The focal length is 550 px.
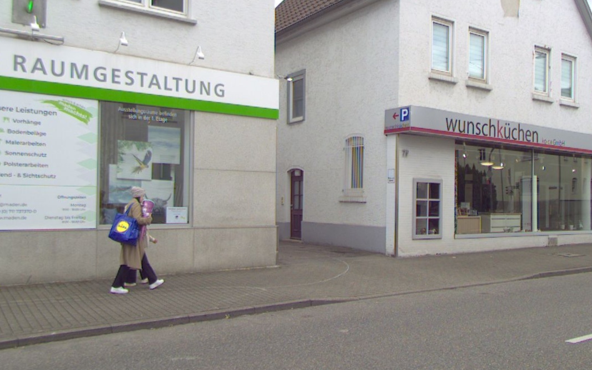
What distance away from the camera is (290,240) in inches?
622

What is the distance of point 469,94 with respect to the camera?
1523 cm

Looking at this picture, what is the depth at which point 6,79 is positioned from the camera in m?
8.87

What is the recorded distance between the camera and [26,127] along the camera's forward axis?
29.7ft

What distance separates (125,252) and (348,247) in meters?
7.09

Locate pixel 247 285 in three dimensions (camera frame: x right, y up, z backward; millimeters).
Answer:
(-776, -1574, -8868)

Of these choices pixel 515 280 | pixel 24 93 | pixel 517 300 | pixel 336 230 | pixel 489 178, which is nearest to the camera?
pixel 517 300

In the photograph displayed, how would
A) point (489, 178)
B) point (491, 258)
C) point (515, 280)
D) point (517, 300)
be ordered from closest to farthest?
point (517, 300)
point (515, 280)
point (491, 258)
point (489, 178)

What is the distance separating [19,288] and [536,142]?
1428 cm

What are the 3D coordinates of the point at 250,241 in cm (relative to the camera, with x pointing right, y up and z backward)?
(-92, -112, -1125)

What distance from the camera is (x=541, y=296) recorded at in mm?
8442

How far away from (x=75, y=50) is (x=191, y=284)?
14.1 ft

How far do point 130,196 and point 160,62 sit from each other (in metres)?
2.84

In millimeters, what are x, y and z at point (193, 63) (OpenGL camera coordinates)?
(-1974, 2240, -10615)

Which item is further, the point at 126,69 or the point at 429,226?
the point at 429,226

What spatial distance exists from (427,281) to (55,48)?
7554 mm

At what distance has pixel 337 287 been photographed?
30.0ft

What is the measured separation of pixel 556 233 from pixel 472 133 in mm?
5564

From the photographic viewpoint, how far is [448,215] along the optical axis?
576 inches

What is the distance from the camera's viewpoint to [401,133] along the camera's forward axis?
1367 cm

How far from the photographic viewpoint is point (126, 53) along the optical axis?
9.95 meters

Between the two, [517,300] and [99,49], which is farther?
[99,49]

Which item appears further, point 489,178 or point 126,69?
point 489,178
